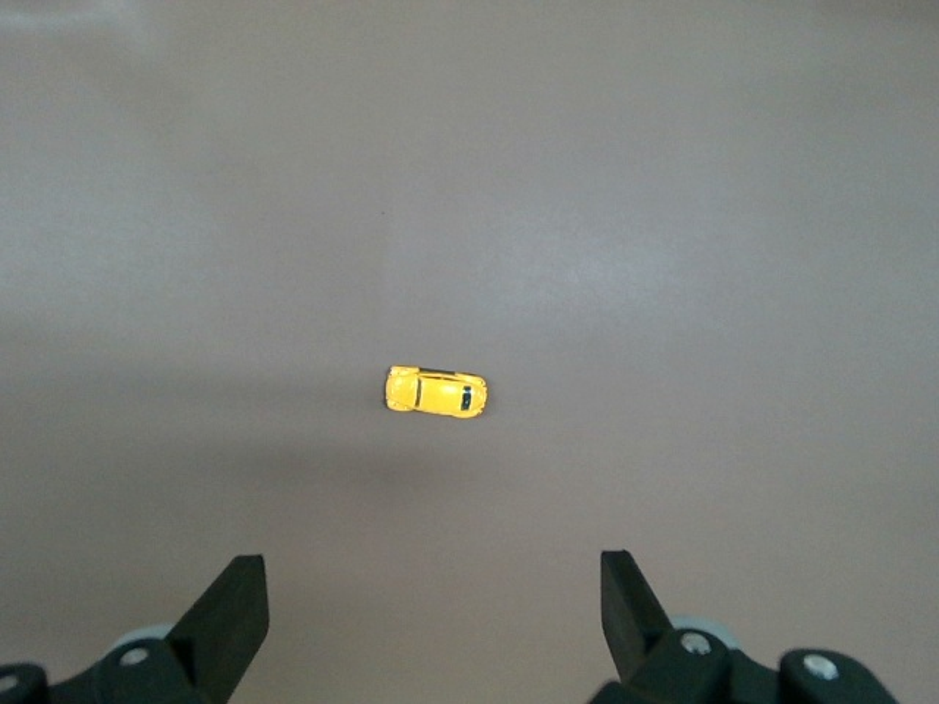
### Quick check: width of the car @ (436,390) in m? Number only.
0.043

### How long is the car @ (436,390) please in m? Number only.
0.107

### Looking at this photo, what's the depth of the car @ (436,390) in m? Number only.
0.573

